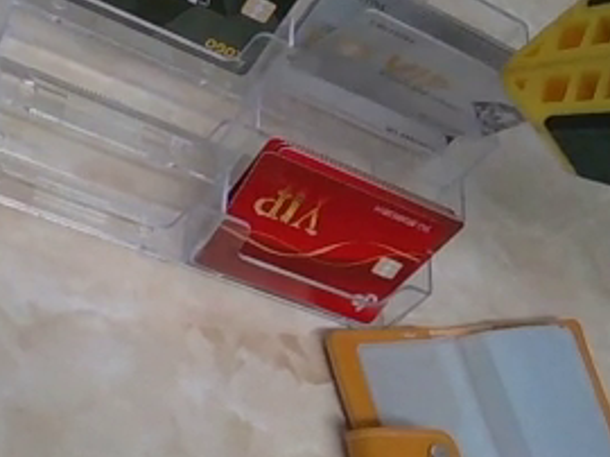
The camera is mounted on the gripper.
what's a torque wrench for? It tightens a bolt or nut to a set torque.
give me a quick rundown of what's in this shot A clear divided holder with red, dark and silver-grey cards sits on a mottled beige surface, with an open orange wallet-like holder nearby and a yellow and black gripper part at the top right.
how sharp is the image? Soft and a bit blurry
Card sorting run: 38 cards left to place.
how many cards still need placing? There are 38 cards left to place.
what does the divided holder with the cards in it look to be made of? It looks like clear plastic, maybe acrylic.
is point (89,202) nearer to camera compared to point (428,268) Yep.
